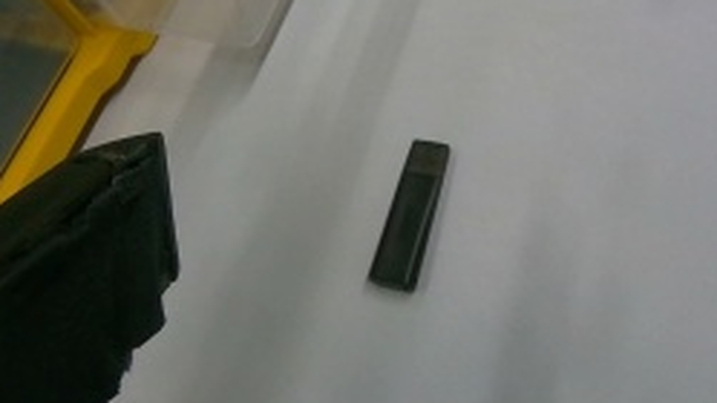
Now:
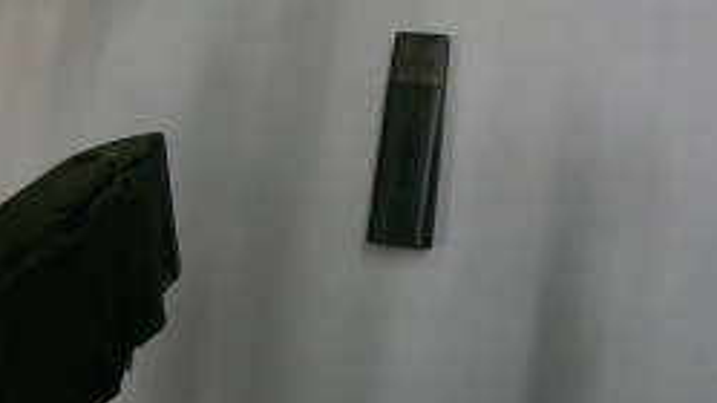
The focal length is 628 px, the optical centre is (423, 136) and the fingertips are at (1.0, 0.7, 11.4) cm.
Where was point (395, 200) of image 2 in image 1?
[394, 249]
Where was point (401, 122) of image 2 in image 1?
[407, 198]
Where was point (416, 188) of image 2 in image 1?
[410, 243]
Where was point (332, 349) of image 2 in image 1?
[325, 362]
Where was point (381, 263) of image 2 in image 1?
[375, 301]
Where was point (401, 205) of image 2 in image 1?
[397, 253]
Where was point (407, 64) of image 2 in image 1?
[417, 161]
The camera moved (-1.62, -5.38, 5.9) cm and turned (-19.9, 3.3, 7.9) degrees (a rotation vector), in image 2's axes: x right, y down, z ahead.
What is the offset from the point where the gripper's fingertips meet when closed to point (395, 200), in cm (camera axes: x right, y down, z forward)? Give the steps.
Same point in image 1: (394, 249)
Lens distortion: small
With the camera's turn undone = (394, 249) rotated by (19.9, -3.3, -7.9) degrees = (358, 35)
Parallax in y = 35 - 200 = -165 px
Pixels from centre = 35 - 136 = -101 px
Depth = (focal length · move down - pixels from centre · move ahead) / parallax = (628 · (-5.38) - (-101) · 5.9) / (-165) = (-3378.64 - (-595.9)) / (-165) = -2782.74 / (-165) = 16.9 cm
Right of the camera = (x - centre x) · depth / focal length = (395 - 423) · 16.9 / 628 = -0.8 cm
Down from the camera = (y - centre y) · depth / focal length = (200 - 136) · 16.9 / 628 = 1.7 cm
Offset = (right, down, depth) - fingertips = (-0.8, 1.7, 16.9) - (1.0, 0.7, 11.4) = (-1.8, 1.0, 5.5) cm
If I closed now, would that point be between the fingertips? no
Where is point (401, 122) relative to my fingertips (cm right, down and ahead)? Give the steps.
Same point in image 1: (407, 198)
Lens distortion: small
With the camera's turn undone = (407, 198) rotated by (19.9, -3.3, -7.9) degrees = (363, -19)
Parallax in y = -19 - 122 = -141 px
Pixels from centre = -19 - 136 = -155 px
Depth = (focal length · move down - pixels from centre · move ahead) / parallax = (628 · (-5.38) - (-155) · 5.9) / (-141) = (-3378.64 - (-914.5)) / (-141) = -2464.14 / (-141) = 17.5 cm
Right of the camera = (x - centre x) · depth / focal length = (401 - 423) · 17.5 / 628 = -0.6 cm
Down from the camera = (y - centre y) · depth / focal length = (122 - 136) · 17.5 / 628 = -0.4 cm
Offset = (right, down, depth) - fingertips = (-0.6, -0.4, 17.5) - (1.0, 0.7, 11.4) = (-1.6, -1.1, 6.1) cm
If I closed now, would that point be between the fingertips? no
